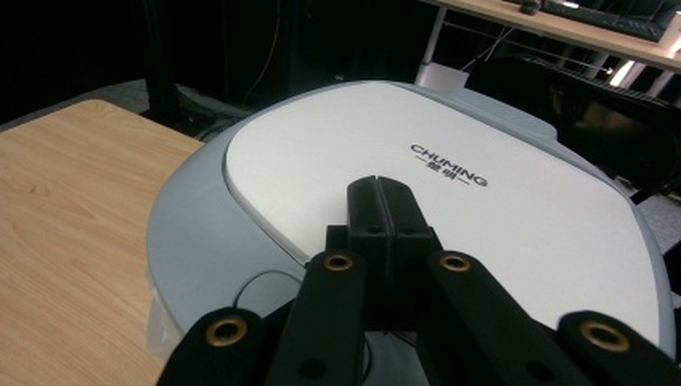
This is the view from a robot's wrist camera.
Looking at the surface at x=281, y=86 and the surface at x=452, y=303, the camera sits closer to the surface at x=452, y=303.
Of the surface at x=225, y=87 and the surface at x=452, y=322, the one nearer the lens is the surface at x=452, y=322.
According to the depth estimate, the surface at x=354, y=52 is 2.07m from the camera.
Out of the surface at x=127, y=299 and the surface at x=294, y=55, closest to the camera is the surface at x=127, y=299.
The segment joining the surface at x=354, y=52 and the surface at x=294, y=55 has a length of 0.67m.
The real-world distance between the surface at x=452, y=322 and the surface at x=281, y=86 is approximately 1.63m.
